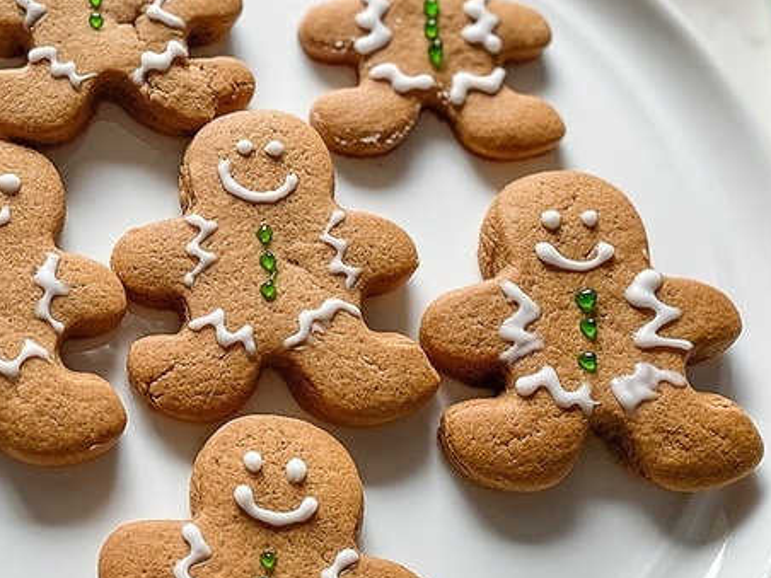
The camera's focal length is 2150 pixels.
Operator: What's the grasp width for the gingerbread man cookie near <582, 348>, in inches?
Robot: 3.3 in
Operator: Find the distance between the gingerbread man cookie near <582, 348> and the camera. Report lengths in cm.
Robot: 51.5 cm
